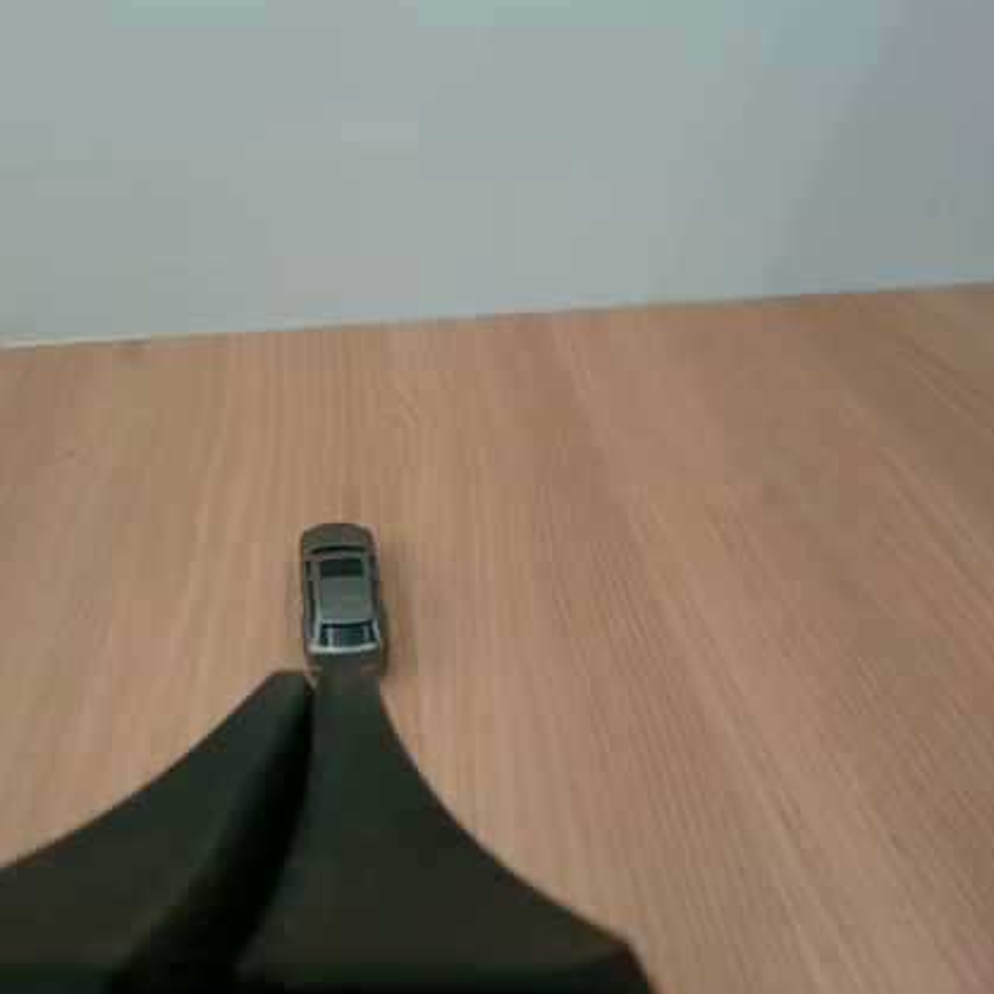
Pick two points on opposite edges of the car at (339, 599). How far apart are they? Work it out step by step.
True span ≈ 2.3 cm
Edges: (305, 601), (381, 598)
Span in the image = √((381 - 305)² + (601 - 598)²) = 76 px
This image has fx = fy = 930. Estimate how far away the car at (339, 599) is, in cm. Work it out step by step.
Depth = focal length · true span / span in the image = 930 · 2.3 / 76 = 28.1 cm
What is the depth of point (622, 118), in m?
0.431
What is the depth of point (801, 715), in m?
0.270
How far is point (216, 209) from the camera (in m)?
0.442
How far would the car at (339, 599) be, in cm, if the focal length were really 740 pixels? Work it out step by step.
Depth = focal length · true span / span in the image = 740 · 2.3 / 76 = 22.4 cm
